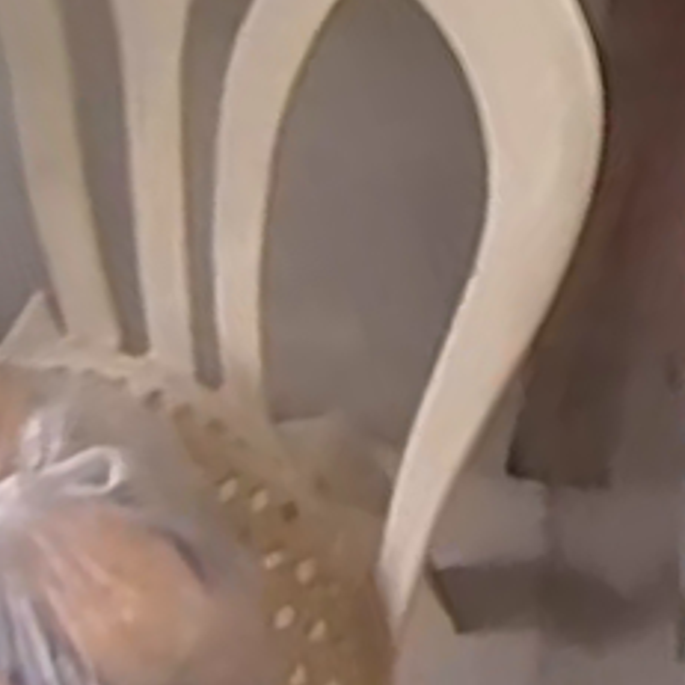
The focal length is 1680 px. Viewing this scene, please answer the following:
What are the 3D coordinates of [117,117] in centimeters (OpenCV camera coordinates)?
(-10.7, -10.7, 78.6)

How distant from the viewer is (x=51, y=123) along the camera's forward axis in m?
0.795

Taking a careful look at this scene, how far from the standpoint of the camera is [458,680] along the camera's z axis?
1236 millimetres

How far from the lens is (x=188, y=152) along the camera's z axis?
79.5 cm

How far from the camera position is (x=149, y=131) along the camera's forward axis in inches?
31.14

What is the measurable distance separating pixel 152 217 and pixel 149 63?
0.118 metres

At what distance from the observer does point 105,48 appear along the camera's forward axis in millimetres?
749

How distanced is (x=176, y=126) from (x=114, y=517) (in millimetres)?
185

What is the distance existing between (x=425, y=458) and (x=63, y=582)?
17.7 centimetres

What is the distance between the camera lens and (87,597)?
2.507 feet

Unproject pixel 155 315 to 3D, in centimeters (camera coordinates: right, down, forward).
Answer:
(-10.3, -1.5, 91.9)

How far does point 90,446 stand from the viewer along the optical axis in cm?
80.5

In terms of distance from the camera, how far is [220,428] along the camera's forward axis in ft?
3.085

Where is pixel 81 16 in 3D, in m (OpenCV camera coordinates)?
(-0.116, -0.145, 0.732)

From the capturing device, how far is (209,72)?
73.8cm
